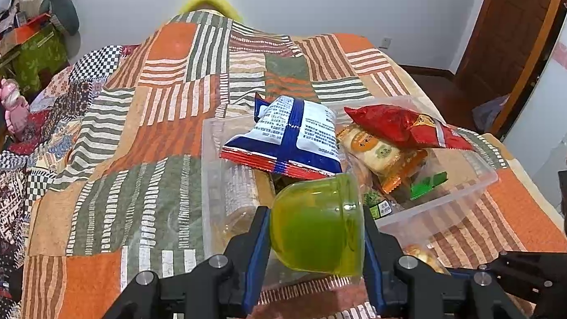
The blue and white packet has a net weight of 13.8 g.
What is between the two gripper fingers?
A green translucent cup
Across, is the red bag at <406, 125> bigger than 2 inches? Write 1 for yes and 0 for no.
0
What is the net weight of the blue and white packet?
The blue and white packet has a net weight of 13.8 g.
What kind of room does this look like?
A bedroom
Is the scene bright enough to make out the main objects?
Yes, the scene is lit well enough to see the main objects clearly.
